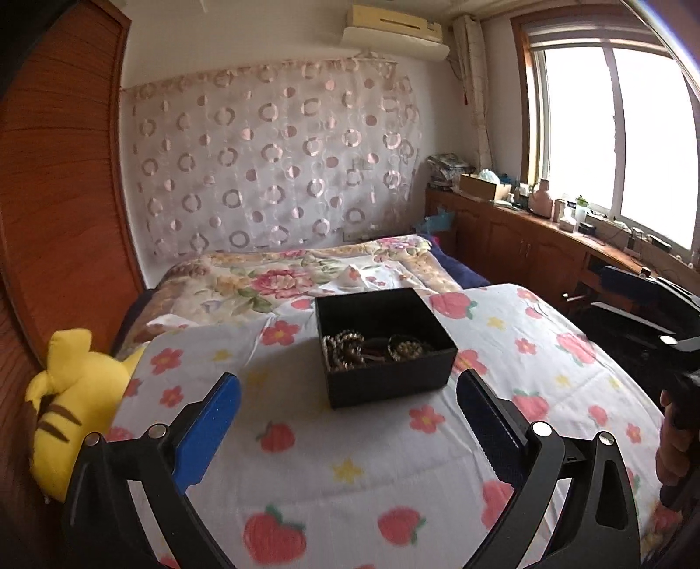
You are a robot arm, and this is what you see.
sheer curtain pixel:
271,166
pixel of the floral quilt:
297,280
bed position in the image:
393,459
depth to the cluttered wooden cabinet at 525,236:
4.2 feet.
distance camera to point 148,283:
5.9 feet.
